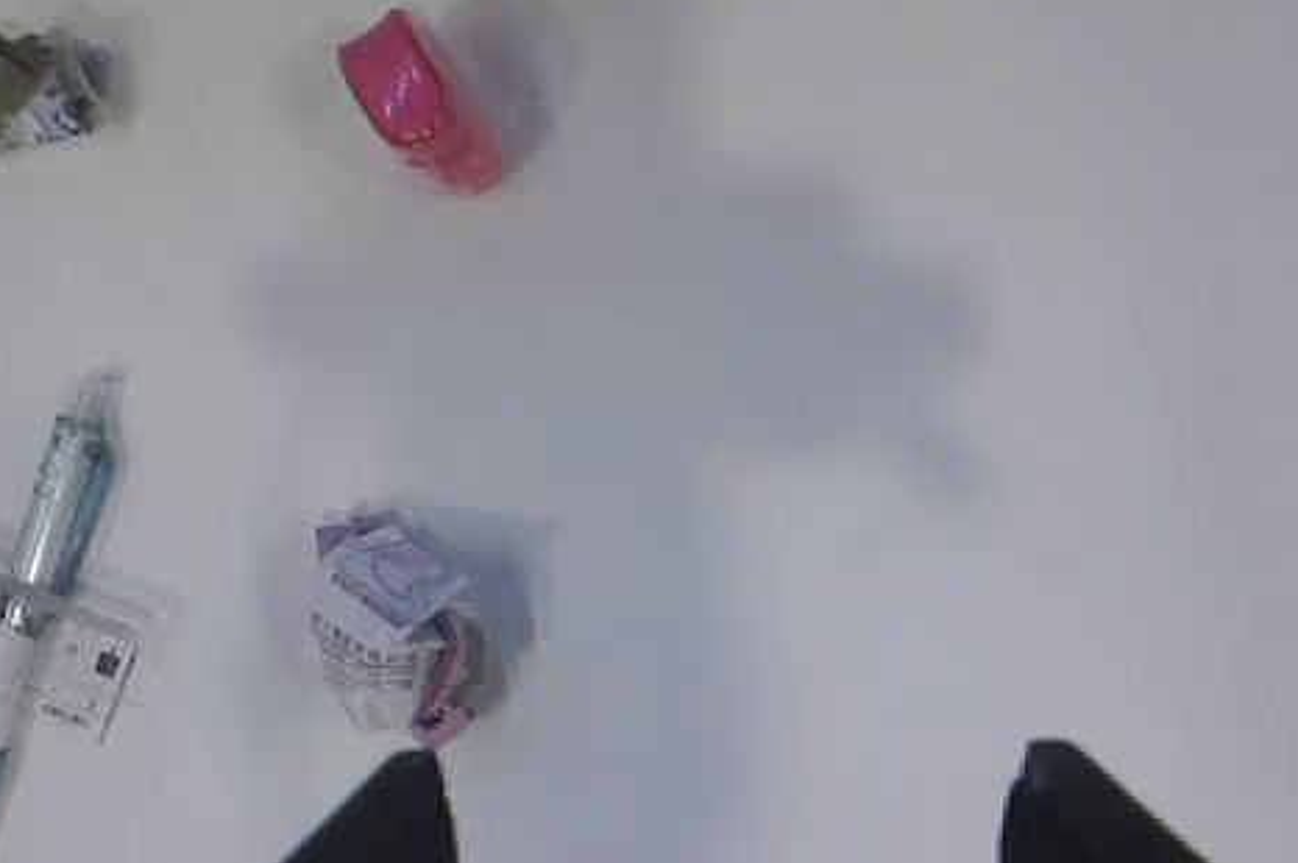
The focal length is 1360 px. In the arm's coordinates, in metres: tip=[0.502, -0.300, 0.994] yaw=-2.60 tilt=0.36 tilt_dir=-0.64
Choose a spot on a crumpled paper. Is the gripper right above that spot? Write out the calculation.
Crumpled paper: at (394, 630)
Spot straight below the gripper: (820, 525)
Gap right in the picture ≈ -0.090 m
Gap up in the picture ≈ -0.020 m
Picture right, in the arm's axes = (cos(yaw), sin(yaw)) = (cos(-2.60), sin(-2.60)) = (-0.857, -0.516)
Picture up, in the arm's axes = (-sin(yaw), cos(yaw)) = (0.516, -0.857)
Move = gap right * picture right + gap up * picture up = -0.090 * (-0.857, -0.516) + (-0.020) * (0.516, -0.857) = (0.067, 0.064) m
Target = tip + move = (0.502, -0.300) + (0.067, 0.064) = (0.569, -0.236) m
Distance to move = sqrt(0.067^2 + 0.064^2) = 0.093 m
Lined up (within 0.02 m)? 0.093 >= 0.02, so no
